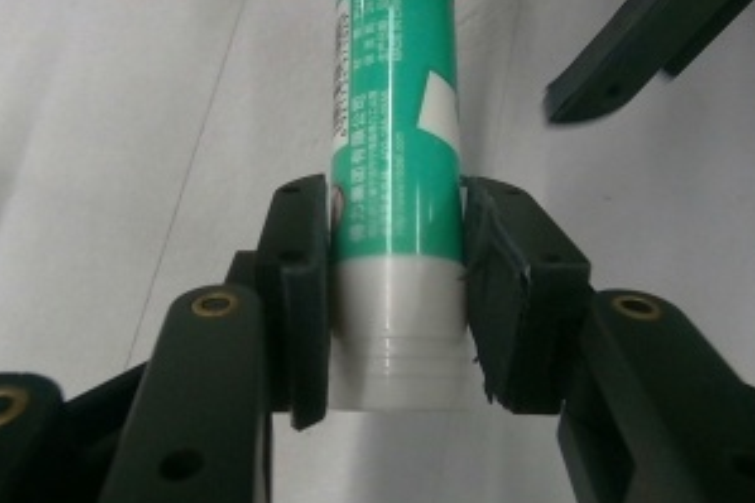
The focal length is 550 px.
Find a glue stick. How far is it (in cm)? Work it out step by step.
Pixel: (397, 211)
Endpoints: (334, 190), (458, 190)
Apparent span = 458 - 334 = 124 px
Real span ≈ 2.0 cm
Distance from the camera = focal length · real span / apparent span = 550 · 2.0 / 124 = 8.9 cm
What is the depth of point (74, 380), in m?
0.155
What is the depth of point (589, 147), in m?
0.168
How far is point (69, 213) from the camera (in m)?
0.168
